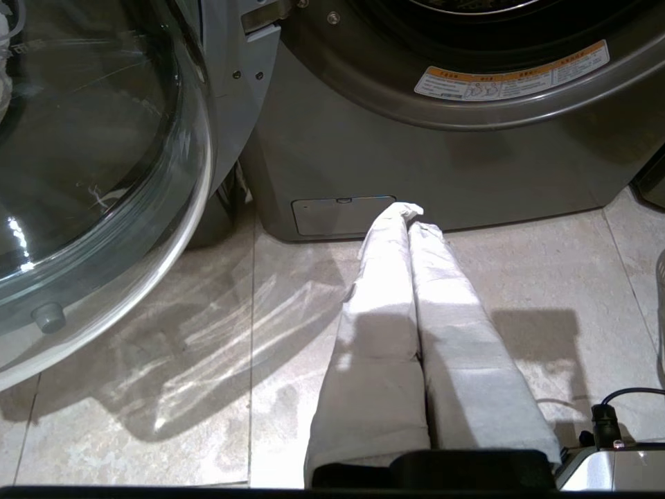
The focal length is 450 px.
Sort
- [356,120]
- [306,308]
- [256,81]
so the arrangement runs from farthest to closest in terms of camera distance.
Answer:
1. [306,308]
2. [356,120]
3. [256,81]

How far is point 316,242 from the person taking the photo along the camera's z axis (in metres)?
0.792

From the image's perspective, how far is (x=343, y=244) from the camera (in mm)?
787

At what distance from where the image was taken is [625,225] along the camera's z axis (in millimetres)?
771

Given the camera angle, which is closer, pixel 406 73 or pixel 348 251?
pixel 406 73

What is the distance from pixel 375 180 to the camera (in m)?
0.629

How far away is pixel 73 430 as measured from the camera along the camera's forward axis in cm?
68.2

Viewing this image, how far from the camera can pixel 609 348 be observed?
2.228 feet

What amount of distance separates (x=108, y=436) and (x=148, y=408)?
0.064m

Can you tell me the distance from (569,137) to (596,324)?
31.9cm

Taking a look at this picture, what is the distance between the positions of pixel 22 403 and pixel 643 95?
969mm

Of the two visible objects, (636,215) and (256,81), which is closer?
(256,81)

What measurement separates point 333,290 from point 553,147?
1.304 feet

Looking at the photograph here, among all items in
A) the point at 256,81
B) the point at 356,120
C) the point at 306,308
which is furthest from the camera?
the point at 306,308

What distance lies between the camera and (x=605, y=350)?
679 mm

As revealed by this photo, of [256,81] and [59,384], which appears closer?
[256,81]

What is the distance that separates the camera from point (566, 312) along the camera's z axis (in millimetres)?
709

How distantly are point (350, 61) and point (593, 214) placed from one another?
56.1cm

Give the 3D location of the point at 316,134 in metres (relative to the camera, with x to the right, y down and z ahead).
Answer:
(-0.018, -0.139, 0.549)

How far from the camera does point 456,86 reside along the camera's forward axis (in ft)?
1.697

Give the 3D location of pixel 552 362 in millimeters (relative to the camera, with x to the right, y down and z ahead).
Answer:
(345, 177, 677)

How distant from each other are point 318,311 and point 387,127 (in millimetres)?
330

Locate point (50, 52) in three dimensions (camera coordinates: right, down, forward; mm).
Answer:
(-245, -172, 410)
